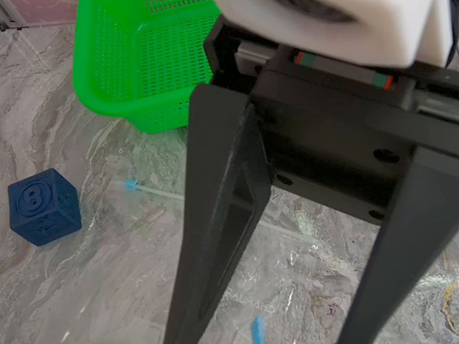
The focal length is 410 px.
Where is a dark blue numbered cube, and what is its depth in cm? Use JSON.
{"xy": [43, 198], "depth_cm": 44.4}
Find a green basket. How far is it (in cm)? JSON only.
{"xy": [147, 10], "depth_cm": 61.3}
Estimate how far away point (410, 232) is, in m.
0.109
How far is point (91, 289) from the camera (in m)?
0.441
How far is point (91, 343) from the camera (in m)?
0.413
